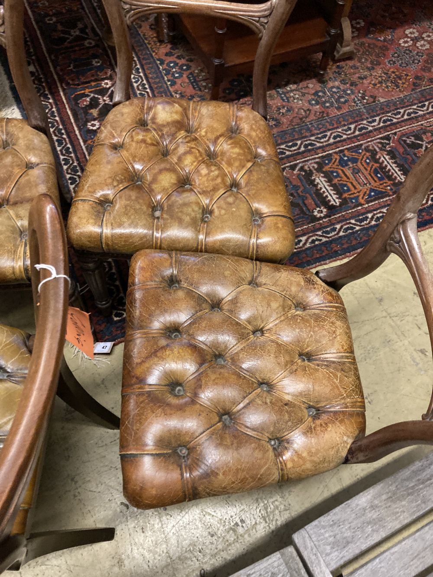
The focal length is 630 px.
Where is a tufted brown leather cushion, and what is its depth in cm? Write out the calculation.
Location: (233, 377)
Endpoints: (146, 507), (304, 271)
Span in the image = sqrt((304 - 146)^2 + (507 - 271)^2) = 284 px
True span ≈ 54.5 cm
Distance = focal length * true span / span in the image = 630 * 54.5 / 284 = 120.9 cm
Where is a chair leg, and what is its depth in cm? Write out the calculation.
Location: (65, 540)
Endpoints: (27, 547), (114, 531)
Span in the image = sqrt((114 - 27)^2 + (547 - 531)^2) = 88 px
True span ≈ 17.5 cm
Distance = focal length * true span / span in the image = 630 * 17.5 / 88 = 125.3 cm
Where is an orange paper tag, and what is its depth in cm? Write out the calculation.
Location: (79, 330)
Endpoints: (72, 306), (91, 358)
Span in the image = sqrt((91 - 72)^2 + (358 - 306)^2) = 55 px
True span ≈ 10.5 cm
Distance = focal length * true span / span in the image = 630 * 10.5 / 55 = 120.3 cm
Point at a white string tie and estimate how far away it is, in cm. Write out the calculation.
Location: (53, 275)
Endpoints: (34, 268), (70, 278)
Span in the image = sqrt((70 - 34)^2 + (278 - 268)^2) = 37 px
True span ≈ 5.4 cm
Distance = focal length * true span / span in the image = 630 * 5.4 / 37 = 91.9 cm
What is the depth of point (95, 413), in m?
1.43
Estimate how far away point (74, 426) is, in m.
1.60
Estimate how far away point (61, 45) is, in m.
2.33
